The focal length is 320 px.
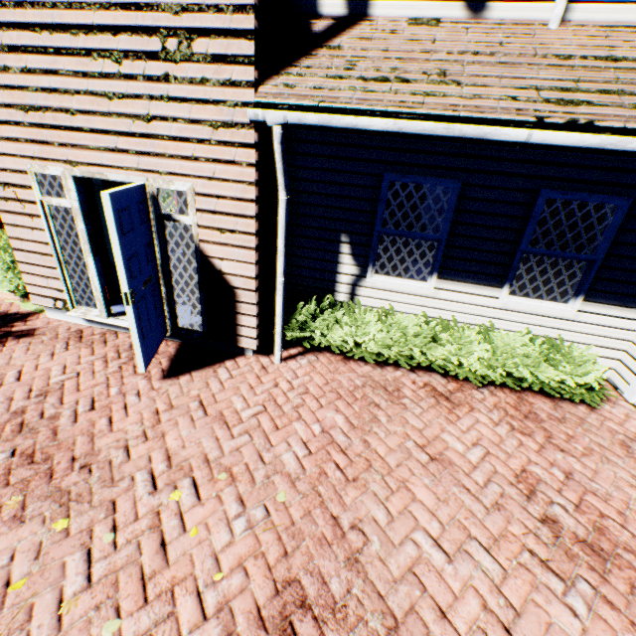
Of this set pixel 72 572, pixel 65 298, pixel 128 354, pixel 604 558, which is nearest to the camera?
pixel 72 572

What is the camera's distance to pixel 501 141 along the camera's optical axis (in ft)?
9.34

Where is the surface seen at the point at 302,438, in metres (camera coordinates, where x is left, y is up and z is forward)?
(0.18, -1.38, 3.63)

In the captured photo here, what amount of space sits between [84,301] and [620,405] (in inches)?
343

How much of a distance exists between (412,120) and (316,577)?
409 cm

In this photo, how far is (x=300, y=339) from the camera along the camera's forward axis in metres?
5.05

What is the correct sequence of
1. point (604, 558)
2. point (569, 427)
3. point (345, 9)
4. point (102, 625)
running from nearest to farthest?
point (102, 625) → point (604, 558) → point (345, 9) → point (569, 427)

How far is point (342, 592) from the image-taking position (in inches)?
93.6

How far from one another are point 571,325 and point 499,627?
4087 mm

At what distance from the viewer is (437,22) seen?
11.8ft

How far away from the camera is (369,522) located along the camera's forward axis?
2850 millimetres

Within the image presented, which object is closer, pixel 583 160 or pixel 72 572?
pixel 72 572

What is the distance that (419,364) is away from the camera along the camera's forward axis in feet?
16.8

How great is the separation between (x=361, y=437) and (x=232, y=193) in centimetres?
330

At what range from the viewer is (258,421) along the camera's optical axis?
12.5 feet

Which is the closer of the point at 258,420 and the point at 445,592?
the point at 445,592

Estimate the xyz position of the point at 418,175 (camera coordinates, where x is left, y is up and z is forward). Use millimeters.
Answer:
(-1377, 1946, 4340)

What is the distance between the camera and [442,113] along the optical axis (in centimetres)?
298

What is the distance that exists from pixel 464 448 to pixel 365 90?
13.1 ft

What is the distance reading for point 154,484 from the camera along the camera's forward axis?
3.03 metres

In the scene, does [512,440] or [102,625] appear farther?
[512,440]

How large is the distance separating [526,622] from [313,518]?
1687mm

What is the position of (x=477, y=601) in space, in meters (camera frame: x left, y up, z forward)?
(-1.20, -2.13, 2.38)
